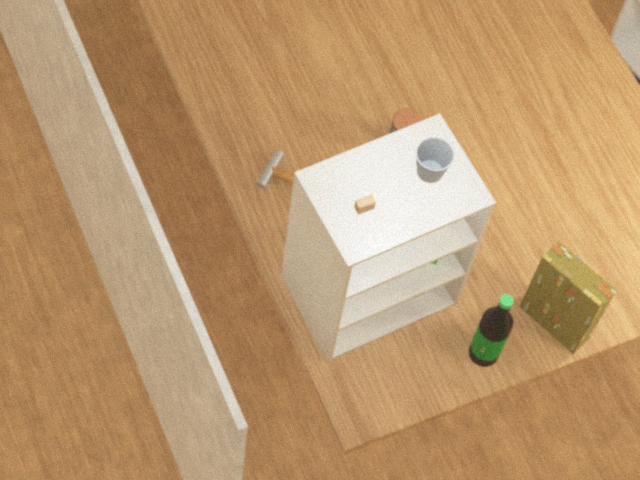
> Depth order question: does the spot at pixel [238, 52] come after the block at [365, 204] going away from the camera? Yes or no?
Yes
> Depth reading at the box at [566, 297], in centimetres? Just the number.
358
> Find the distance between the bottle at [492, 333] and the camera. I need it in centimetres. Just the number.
354
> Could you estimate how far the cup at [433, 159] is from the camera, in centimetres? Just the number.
335
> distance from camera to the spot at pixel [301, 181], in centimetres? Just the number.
331
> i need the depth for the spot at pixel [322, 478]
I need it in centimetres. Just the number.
428
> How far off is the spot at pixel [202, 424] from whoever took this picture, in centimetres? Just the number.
355
